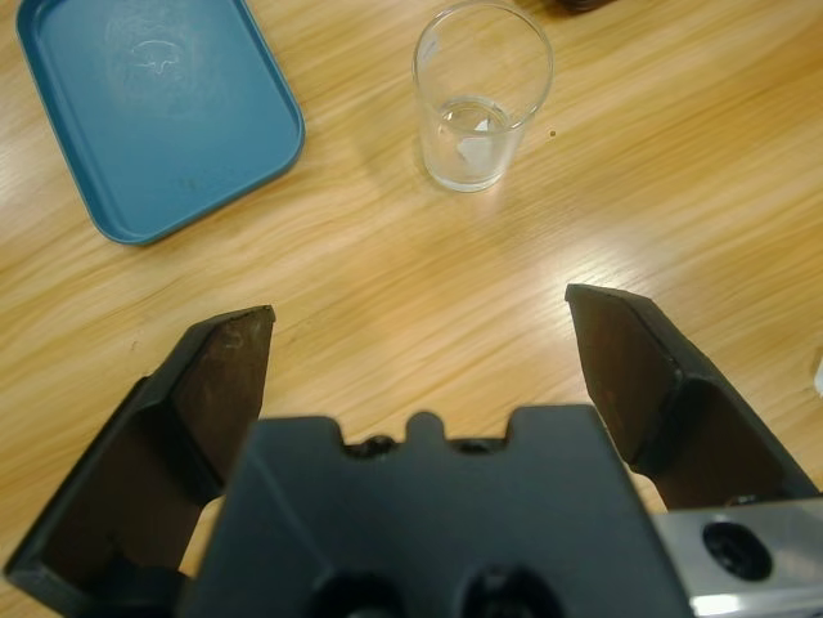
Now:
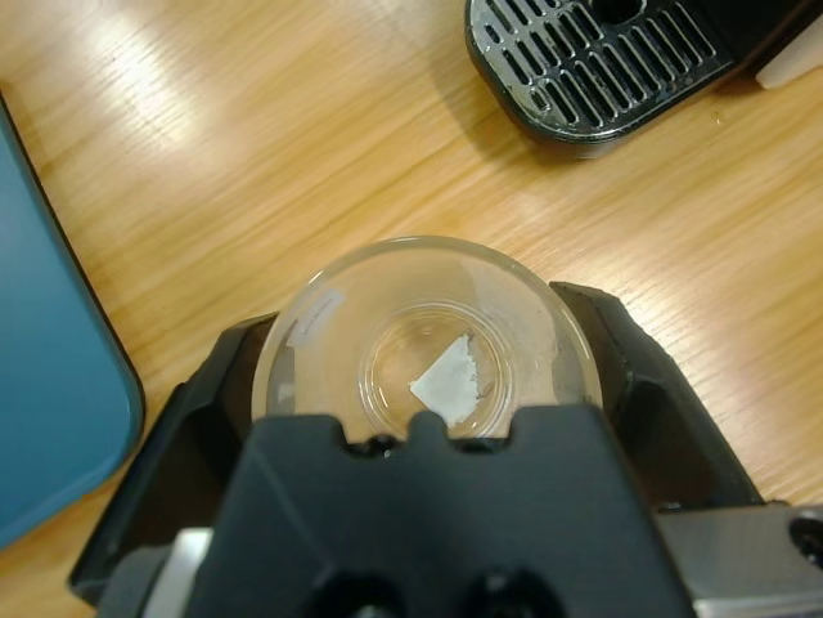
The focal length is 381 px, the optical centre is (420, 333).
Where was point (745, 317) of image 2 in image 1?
[655, 107]
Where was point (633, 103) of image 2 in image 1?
out of view
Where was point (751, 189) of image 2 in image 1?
[664, 40]
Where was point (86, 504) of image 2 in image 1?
[258, 197]
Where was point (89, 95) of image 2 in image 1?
out of view
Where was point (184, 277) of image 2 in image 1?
[333, 62]
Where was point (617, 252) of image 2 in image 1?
[589, 67]
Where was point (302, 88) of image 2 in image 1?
out of view
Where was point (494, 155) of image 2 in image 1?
[525, 7]
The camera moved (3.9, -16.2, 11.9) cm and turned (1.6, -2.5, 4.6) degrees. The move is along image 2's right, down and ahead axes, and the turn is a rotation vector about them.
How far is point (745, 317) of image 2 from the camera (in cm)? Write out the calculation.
Same point in image 1: (655, 107)
Lens distortion: small
Corrected for the turn = (655, 107) rotated by (-1.6, 2.5, -4.6) degrees = (655, 96)
Shift in y = 96 - 317 = -221 px
Pixels from centre = 96 - 333 = -237 px
Depth = (focal length * move down - pixels from centre * move ahead) / shift = (381 * (-16.2) - (-237) * 11.9) / (-221) = (-6172.2 - (-2820.3)) / (-221) = -3351.9 / (-221) = 15.2 cm
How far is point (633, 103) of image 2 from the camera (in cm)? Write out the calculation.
Same point in image 1: out of view, so can't triangulate
Depth by eye ~ 13.4 cm
